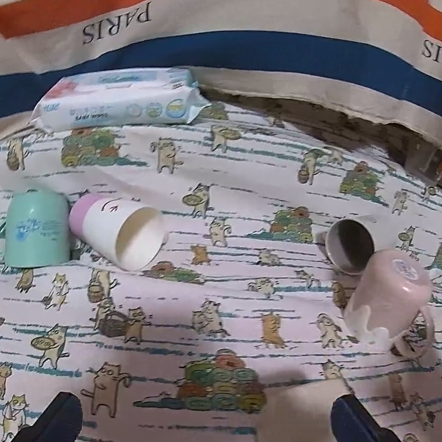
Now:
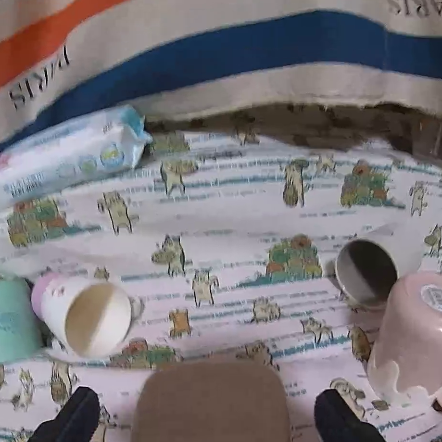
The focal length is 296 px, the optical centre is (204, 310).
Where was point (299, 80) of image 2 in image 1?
[334, 91]
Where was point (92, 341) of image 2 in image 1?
[128, 256]
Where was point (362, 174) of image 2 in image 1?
[361, 172]
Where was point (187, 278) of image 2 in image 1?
[206, 221]
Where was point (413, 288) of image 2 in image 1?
[387, 258]
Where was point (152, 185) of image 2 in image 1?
[201, 140]
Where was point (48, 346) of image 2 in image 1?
[76, 258]
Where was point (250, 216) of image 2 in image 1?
[269, 183]
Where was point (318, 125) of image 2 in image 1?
[332, 123]
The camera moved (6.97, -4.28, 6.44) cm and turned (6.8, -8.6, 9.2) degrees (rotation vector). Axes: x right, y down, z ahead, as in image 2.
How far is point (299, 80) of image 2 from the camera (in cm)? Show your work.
In image 1: (334, 91)
Lens distortion: too large to triangulate
Depth ≈ 22.4 cm
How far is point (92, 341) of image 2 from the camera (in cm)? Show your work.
In image 1: (128, 256)
Lens distortion: too large to triangulate
Depth ≈ 30.1 cm
